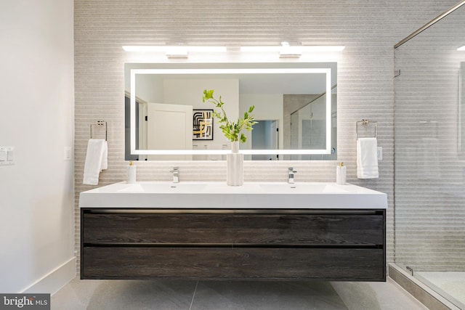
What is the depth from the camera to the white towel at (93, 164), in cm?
208.9
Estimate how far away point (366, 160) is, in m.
2.08
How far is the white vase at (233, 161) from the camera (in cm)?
198.9
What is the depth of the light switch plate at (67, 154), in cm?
213.3
